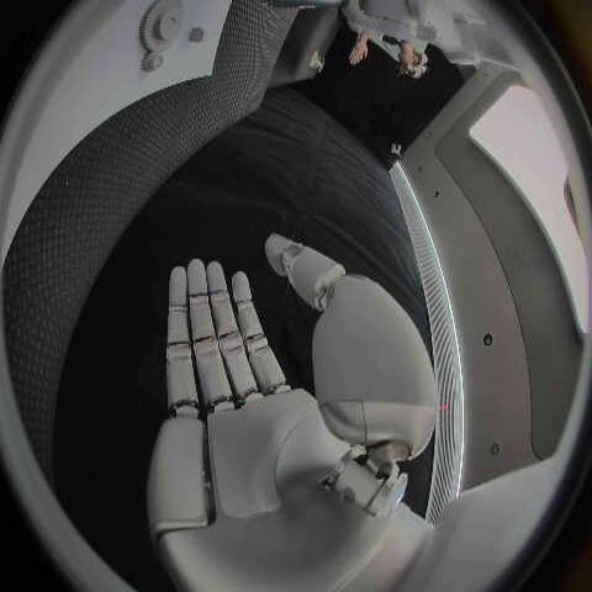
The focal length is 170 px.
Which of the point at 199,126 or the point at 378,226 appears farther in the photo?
the point at 378,226

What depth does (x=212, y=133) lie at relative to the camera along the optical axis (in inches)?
12.51

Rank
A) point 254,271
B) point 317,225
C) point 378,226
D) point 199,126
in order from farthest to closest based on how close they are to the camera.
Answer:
point 378,226, point 317,225, point 254,271, point 199,126

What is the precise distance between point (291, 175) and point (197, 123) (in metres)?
0.89

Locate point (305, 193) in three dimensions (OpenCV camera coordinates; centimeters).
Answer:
(9.1, -54.2, 102.7)

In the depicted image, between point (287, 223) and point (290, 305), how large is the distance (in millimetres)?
377

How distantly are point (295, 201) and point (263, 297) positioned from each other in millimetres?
564

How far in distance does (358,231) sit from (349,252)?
25.0 centimetres

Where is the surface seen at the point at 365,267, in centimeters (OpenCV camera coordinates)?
(50.8, -15.3, 107.1)

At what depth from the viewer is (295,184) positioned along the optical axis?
1.01 meters

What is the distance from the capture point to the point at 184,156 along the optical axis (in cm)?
25.9

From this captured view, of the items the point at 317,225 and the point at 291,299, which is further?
the point at 317,225

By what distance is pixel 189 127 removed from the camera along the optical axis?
0.23m

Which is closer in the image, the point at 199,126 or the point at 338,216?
the point at 199,126

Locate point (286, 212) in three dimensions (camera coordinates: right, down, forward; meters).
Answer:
(-0.027, -0.368, 0.890)

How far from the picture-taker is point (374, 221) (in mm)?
1366

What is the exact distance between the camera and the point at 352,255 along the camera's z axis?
1.04 m

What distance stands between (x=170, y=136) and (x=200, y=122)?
0.306ft

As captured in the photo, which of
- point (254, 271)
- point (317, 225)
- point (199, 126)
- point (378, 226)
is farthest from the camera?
point (378, 226)

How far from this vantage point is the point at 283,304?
0.69m

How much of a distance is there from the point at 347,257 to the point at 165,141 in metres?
1.00

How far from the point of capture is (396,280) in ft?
4.04

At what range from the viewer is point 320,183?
115.7cm
